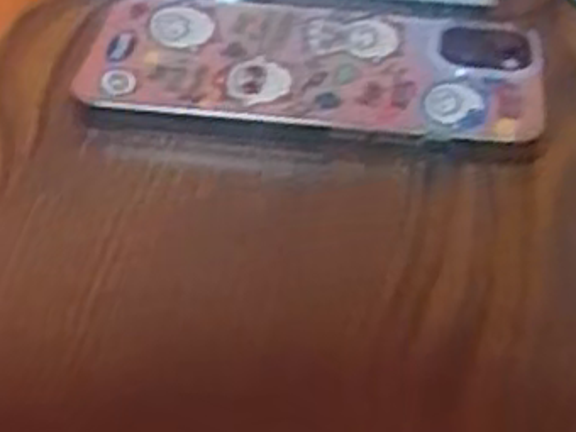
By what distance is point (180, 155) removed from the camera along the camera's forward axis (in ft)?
1.117

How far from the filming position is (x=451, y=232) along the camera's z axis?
1.017ft

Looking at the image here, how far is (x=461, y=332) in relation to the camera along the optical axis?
282 mm

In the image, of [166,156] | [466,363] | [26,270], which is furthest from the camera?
[166,156]

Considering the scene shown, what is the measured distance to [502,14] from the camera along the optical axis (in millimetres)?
394

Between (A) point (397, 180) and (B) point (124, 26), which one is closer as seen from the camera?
(A) point (397, 180)

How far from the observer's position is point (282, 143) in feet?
1.108

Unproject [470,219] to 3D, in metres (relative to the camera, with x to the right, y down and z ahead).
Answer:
(0.050, 0.001, 0.314)

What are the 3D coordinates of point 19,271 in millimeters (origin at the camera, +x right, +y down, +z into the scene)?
(-70, 15, 302)

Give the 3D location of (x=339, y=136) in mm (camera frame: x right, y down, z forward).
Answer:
(15, -23, 335)

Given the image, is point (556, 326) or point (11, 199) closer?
point (556, 326)

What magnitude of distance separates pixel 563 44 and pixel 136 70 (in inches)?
5.62

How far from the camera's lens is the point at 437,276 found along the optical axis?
0.971ft

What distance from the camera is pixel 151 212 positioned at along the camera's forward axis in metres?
0.318

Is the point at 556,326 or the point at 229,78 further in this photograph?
the point at 229,78

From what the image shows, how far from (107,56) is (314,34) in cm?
6.5

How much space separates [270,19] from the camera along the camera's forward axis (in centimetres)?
37.2

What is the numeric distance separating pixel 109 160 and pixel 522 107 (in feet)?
0.403

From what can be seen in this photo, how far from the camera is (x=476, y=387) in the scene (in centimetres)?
26.8

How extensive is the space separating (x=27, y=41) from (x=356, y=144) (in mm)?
121

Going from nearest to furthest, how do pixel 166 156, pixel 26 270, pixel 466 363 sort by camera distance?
pixel 466 363 → pixel 26 270 → pixel 166 156

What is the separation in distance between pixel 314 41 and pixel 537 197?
90 millimetres

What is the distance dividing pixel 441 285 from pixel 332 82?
8.4 centimetres
